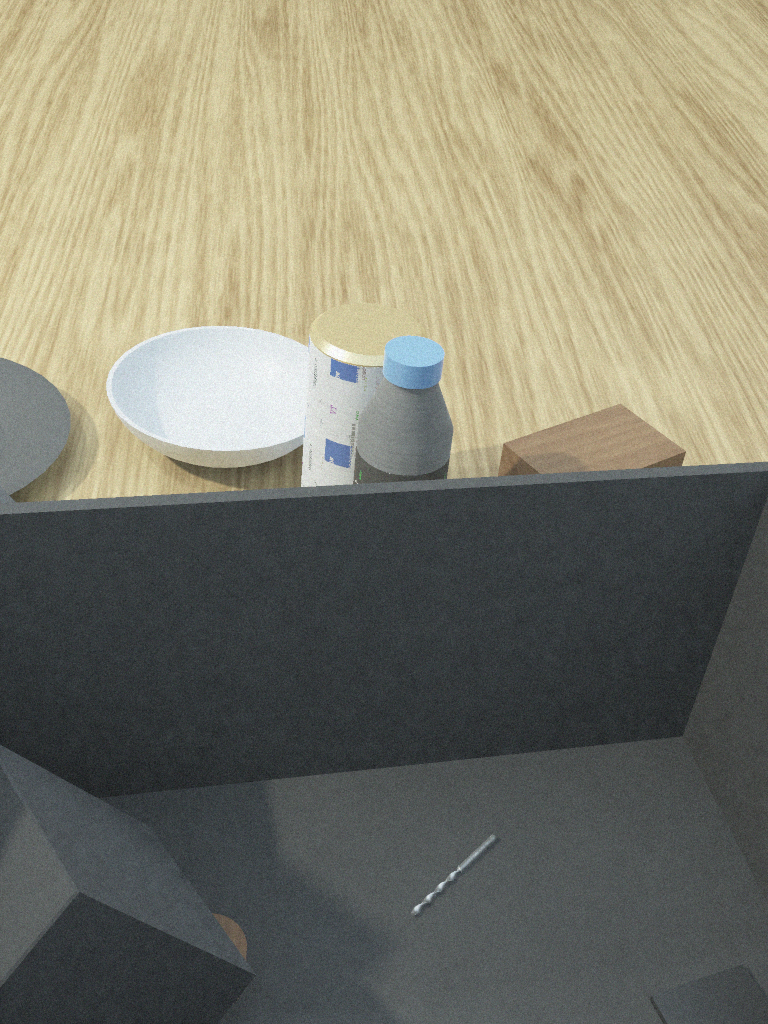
> How far away from the viewer does the bowl @ <213, 394> sit?
81.4 cm.
> How far away from the viewer does the spot at pixel <667, 724> sit?
60.0 cm.
> How far away from the viewer does the spot at pixel <218, 1007> sit?
40.7 cm.
